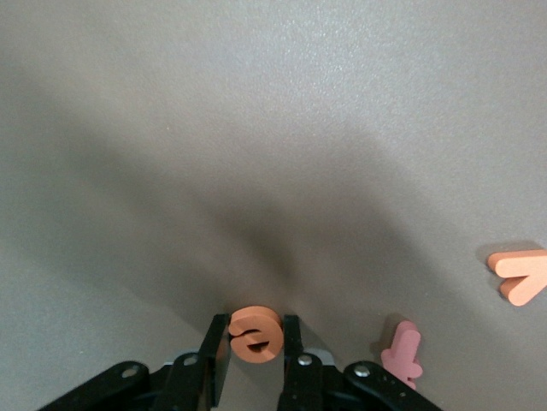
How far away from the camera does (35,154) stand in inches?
5.81

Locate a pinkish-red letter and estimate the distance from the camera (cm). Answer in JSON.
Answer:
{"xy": [403, 353], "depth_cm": 14.8}

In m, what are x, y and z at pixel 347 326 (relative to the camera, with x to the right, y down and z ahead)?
(0.033, 0.055, 0.154)

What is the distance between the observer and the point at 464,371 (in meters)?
0.154

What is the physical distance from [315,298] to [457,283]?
0.062m

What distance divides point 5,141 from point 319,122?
140 millimetres

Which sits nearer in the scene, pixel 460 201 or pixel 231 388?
pixel 460 201

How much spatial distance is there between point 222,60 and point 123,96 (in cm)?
4.5

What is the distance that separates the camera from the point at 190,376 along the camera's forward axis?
0.350 feet

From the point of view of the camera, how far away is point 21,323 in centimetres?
17.0

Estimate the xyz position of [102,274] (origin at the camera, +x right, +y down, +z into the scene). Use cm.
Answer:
(-8.4, 3.1, 15.9)

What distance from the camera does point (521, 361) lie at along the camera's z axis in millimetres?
150

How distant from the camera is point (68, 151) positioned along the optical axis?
146mm

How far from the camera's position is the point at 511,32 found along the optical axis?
12.0 cm

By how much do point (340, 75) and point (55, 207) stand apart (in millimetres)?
140

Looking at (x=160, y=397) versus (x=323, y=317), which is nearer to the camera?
(x=160, y=397)

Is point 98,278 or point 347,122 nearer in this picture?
point 347,122

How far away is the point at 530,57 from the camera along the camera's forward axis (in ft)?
0.397
